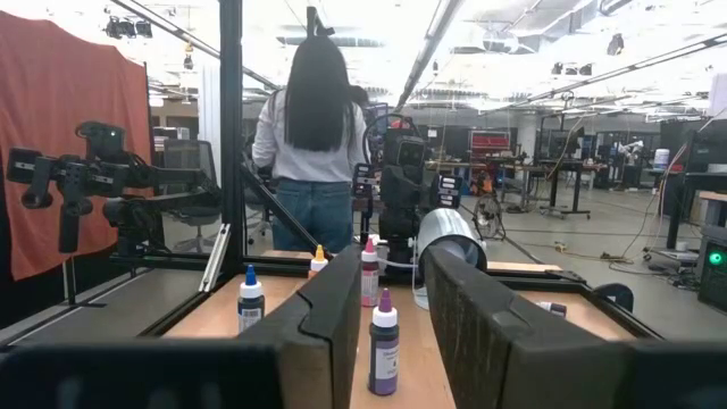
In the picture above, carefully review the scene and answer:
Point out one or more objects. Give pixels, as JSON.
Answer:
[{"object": "person", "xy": [312, 135]}]

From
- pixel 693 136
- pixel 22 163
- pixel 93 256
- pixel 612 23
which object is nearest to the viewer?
pixel 22 163

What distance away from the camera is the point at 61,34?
2269mm

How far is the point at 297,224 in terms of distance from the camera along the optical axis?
82.5 centimetres

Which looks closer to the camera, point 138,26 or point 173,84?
point 138,26

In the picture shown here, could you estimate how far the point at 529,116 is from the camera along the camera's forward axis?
4895mm

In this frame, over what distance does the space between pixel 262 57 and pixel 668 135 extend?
15.757ft

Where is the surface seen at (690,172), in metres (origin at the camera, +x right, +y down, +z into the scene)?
(3.258, -0.325, 3.635)

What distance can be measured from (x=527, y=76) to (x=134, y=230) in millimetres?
4991

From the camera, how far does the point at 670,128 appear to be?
13.612ft

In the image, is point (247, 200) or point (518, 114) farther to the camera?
point (518, 114)

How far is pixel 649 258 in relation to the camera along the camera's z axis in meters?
3.65

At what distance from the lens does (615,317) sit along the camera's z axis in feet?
2.10

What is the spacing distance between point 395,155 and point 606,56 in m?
5.22

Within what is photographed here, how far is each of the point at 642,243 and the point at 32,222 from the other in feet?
17.64

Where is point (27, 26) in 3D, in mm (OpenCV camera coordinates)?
(-1898, -1007, 2071)

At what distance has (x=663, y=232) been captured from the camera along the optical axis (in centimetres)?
419.1

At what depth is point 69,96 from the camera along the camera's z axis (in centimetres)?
233.4
